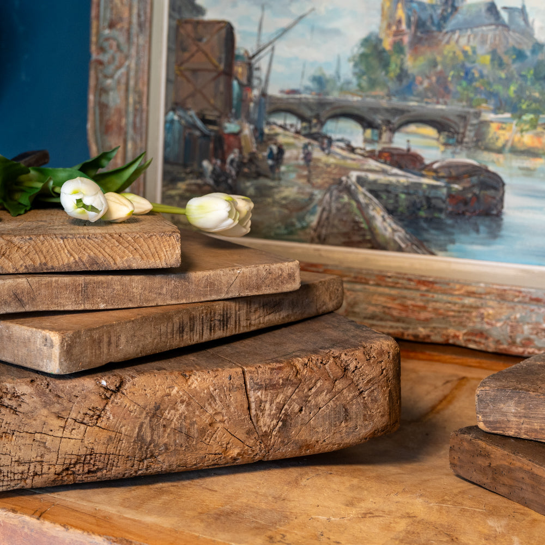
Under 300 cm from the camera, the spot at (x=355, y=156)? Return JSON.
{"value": true}

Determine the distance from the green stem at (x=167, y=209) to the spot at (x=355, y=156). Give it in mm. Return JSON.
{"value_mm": 322}

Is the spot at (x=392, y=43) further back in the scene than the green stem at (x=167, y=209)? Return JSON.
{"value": true}

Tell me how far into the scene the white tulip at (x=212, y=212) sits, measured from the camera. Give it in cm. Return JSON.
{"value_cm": 87.0}

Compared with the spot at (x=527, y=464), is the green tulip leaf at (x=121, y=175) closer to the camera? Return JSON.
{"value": false}

